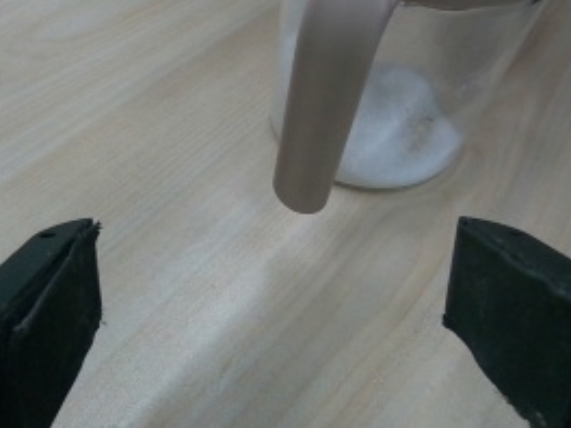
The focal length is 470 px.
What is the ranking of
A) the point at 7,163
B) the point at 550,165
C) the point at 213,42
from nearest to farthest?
1. the point at 7,163
2. the point at 550,165
3. the point at 213,42

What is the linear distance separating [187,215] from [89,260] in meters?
0.078

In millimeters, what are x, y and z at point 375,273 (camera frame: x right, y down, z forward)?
(30, 20, 163)

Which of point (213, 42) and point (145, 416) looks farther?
point (213, 42)

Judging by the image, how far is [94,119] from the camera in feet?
0.618

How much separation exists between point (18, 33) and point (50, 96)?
5.3cm

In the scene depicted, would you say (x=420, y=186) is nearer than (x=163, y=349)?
No

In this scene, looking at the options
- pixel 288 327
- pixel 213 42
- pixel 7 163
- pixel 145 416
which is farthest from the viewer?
pixel 213 42

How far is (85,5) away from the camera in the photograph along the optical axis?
0.236m

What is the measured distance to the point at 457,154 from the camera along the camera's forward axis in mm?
199

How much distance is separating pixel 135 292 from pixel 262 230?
4.9 centimetres

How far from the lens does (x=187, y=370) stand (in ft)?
0.443

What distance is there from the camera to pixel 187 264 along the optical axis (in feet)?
0.509

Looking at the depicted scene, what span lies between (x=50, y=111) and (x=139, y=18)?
0.253ft

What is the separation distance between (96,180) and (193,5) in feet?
0.412

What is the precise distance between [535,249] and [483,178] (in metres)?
0.118

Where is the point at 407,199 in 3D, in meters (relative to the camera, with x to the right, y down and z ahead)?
(0.046, -0.005, 0.184)

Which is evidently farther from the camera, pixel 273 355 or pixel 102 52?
pixel 102 52

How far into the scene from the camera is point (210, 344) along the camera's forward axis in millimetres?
141

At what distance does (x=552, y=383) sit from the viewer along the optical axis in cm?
7.3

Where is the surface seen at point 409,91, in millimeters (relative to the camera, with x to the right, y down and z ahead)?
(38, -38, 150)

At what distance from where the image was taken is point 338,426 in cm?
13.2

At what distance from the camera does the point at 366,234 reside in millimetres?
172
